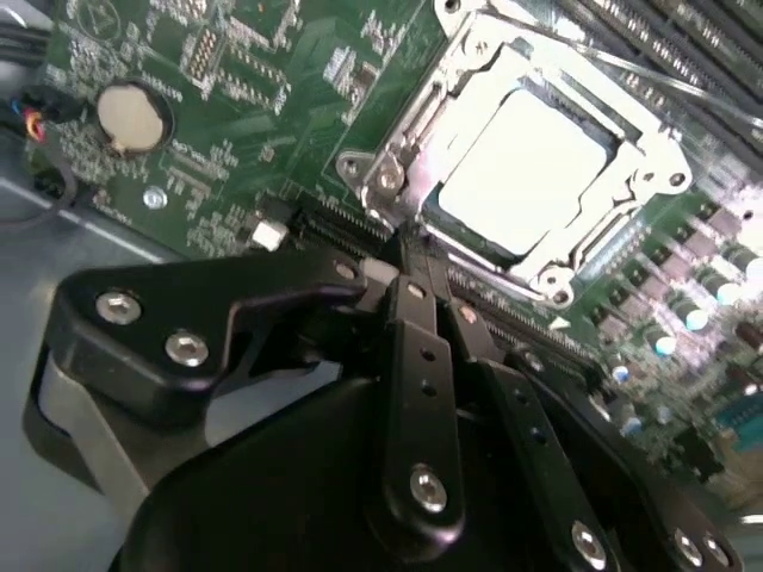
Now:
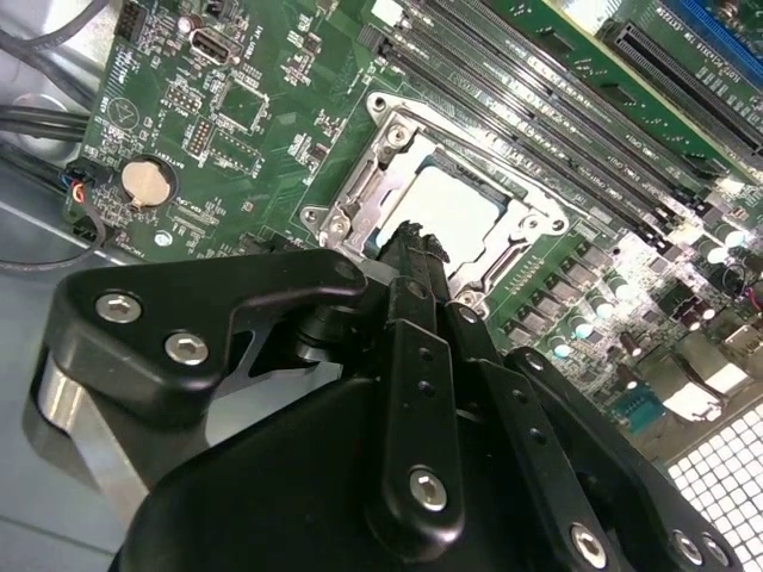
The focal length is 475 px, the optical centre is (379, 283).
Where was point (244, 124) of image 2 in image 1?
[265, 34]
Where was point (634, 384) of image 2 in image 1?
[754, 389]
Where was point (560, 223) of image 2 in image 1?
[681, 176]
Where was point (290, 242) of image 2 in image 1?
[321, 203]
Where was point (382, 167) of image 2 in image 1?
[452, 95]
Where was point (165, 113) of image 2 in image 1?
[156, 20]
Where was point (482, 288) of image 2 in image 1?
[570, 265]
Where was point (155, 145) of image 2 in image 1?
[143, 66]
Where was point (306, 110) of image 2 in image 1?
[351, 13]
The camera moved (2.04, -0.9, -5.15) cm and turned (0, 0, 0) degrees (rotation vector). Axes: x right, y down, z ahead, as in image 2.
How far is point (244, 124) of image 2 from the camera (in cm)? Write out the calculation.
Same point in image 1: (265, 34)
Lens distortion: small
With the camera's turn undone = (265, 34) rotated by (0, 0, 0) degrees = (265, 34)
Shift in y = 34 − 124 = -90 px
Pixels from centre = 34 − 283 = -249 px
Depth = (focal length × move down − pixels from centre × move ahead) / shift = (475 × (-0.9) − (-249) × (-5.15)) / (-90) = (-427.5 − 1282.35) / (-90) = -1709.85 / (-90) = 19.0 cm
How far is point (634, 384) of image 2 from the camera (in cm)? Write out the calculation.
Same point in image 1: (754, 389)
Lens distortion: small
With the camera's turn undone = (754, 389) rotated by (0, 0, 0) degrees = (754, 389)
Shift in x = 754 − 634 = 120 px
Pixels from centre = 754 − 379 = 375 px
Depth = (focal length × move right − pixels from centre × move ahead) / shift = (475 × 2.04 − 375 × (-5.15)) / 120 = (969 − (-1931.25)) / 120 = 2900.25 / 120 = 24.2 cm
